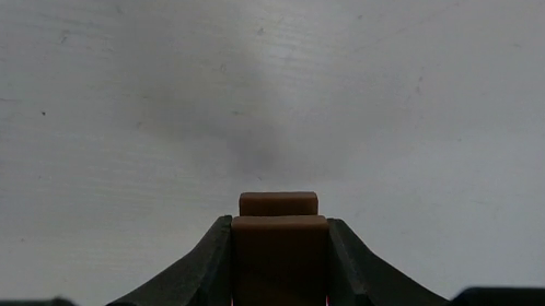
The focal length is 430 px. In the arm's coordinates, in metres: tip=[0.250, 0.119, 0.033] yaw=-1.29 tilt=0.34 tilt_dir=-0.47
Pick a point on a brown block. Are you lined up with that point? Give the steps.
Brown block: at (280, 251)
Spot straight below the gripper: (283, 218)
Error right in the picture ≈ -0.006 m
Error up in the picture ≈ 0.007 m (measured parallel to the ground, though from here the point appears below the landing spot)
Picture right, in the arm's axes = (cos(yaw), sin(yaw)) = (cos(-1.29), sin(-1.29)) = (0.277, -0.961)
Picture up, in the arm's axes = (-sin(yaw), cos(yaw)) = (0.961, 0.277)
Move = error right * picture right + error up * picture up = -0.006 * (0.277, -0.961) + 0.007 * (0.961, 0.277) = (0.005, 0.008) m
New position = tip + move = (0.250, 0.119) + (0.005, 0.008) = (0.255, 0.127) m
Length of the move = sqrt(0.005^2 + 0.008^2) = 0.009 m
Lined up (within 0.02 m)? 0.009 < 0.02, so yes
